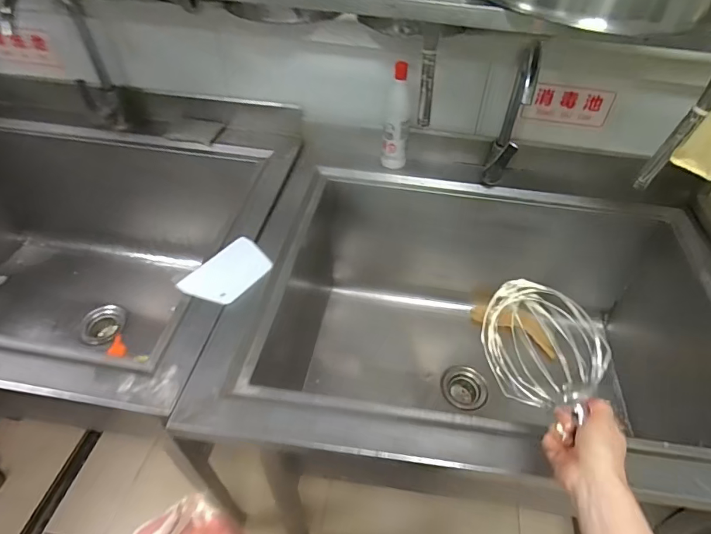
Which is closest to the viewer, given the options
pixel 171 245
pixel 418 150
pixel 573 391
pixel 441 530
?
pixel 573 391

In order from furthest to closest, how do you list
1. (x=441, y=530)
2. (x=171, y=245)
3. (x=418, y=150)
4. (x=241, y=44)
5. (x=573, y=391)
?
1. (x=171, y=245)
2. (x=441, y=530)
3. (x=418, y=150)
4. (x=241, y=44)
5. (x=573, y=391)

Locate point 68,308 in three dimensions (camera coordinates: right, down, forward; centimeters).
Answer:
(-76.8, 11.1, 125.0)

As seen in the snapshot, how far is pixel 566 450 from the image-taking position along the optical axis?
473 millimetres

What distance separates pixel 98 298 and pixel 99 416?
1.574 feet

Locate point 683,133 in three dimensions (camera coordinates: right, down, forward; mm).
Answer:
(513, -208, 662)

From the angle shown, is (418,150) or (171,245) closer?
(418,150)

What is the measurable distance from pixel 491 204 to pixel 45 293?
4.079ft

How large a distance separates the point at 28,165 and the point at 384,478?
53.79 inches

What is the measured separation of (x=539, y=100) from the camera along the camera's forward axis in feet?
3.10

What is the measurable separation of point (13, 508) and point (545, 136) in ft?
5.78

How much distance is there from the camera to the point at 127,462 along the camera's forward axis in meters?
1.45

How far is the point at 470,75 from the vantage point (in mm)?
955

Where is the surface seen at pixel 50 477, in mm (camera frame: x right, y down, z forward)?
(-911, 632, 1398)

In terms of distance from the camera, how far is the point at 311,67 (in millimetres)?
1021

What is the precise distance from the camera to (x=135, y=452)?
1467 mm

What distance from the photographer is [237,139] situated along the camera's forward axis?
3.704ft

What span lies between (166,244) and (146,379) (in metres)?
0.88

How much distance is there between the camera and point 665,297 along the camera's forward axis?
0.94 m

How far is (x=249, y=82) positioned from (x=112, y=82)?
1.111ft

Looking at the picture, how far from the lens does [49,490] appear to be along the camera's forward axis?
1380 mm

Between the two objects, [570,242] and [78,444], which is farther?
[78,444]

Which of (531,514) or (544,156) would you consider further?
(531,514)
